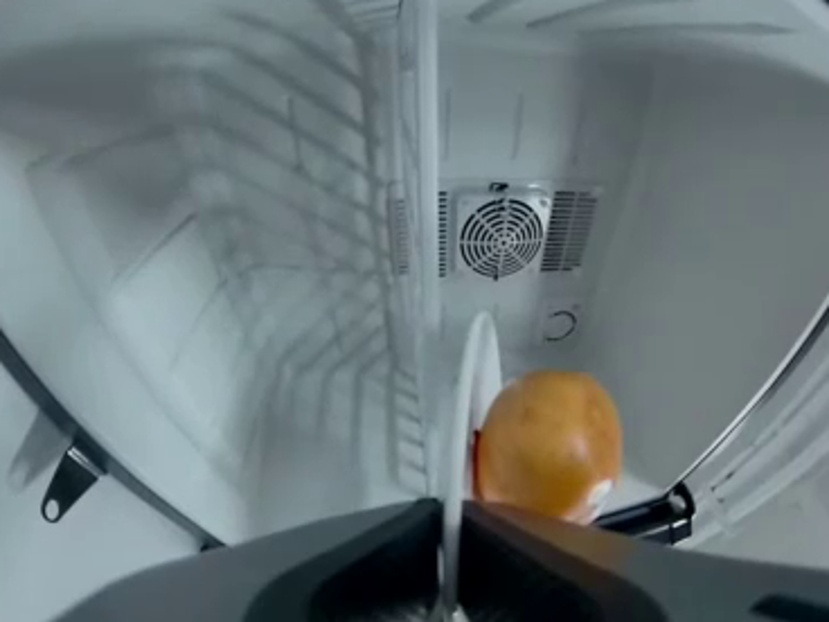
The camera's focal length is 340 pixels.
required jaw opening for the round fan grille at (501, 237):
8 cm
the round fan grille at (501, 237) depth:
31 cm
